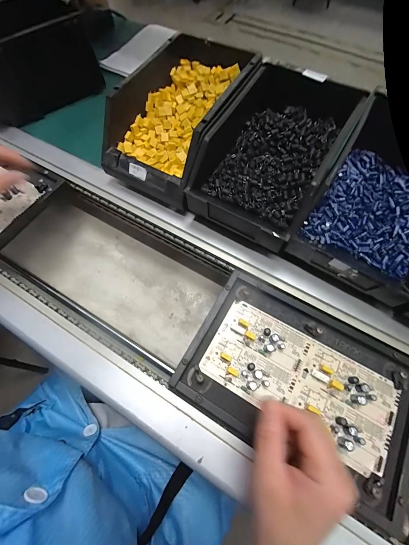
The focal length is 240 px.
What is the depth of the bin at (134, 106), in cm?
37.4
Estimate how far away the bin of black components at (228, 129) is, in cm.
32.2
